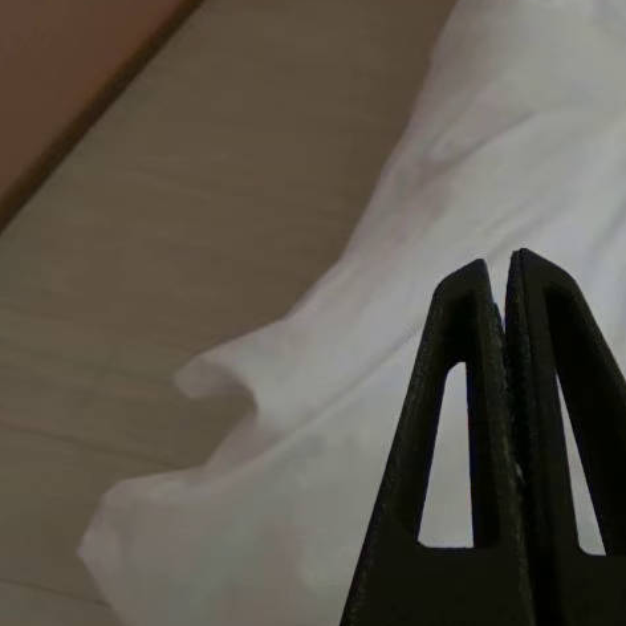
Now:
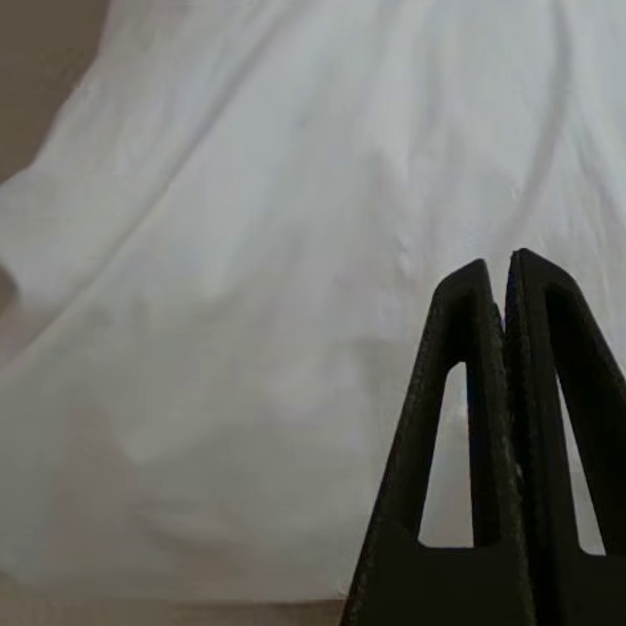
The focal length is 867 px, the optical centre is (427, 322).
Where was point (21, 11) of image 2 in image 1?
[266, 213]
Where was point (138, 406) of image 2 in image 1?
[324, 533]
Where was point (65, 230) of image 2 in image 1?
[307, 370]
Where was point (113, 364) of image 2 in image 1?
[315, 489]
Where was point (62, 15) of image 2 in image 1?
[298, 221]
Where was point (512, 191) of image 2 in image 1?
out of view
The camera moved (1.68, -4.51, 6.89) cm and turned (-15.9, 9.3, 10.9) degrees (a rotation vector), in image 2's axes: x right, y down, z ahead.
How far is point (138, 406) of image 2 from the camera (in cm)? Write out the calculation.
In image 1: (324, 533)
Lens distortion: small
With the camera's turn undone = (324, 533) rotated by (15.9, -9.3, -10.9) degrees = (202, 321)
Disparity in y = 321 - 406 = -85 px
Pixels from centre = 321 - 322 = -1 px
Depth = (focal length × move down - pixels from centre × move ahead) / disparity = (867 × (-4.51) - (-1) × 6.89) / (-85) = (-3910.17 - (-6.89)) / (-85) = -3903.28 / (-85) = 45.9 cm
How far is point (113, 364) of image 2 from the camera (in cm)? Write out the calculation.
In image 1: (315, 489)
Lens distortion: small
With the camera's turn undone = (315, 489) rotated by (15.9, -9.3, -10.9) degrees = (182, 281)
Disparity in y = 281 - 364 = -83 px
Pixels from centre = 281 - 322 = -41 px
Depth = (focal length × move down - pixels from centre × move ahead) / disparity = (867 × (-4.51) - (-41) × 6.89) / (-83) = (-3910.17 - (-282.49)) / (-83) = -3627.68 / (-83) = 43.7 cm
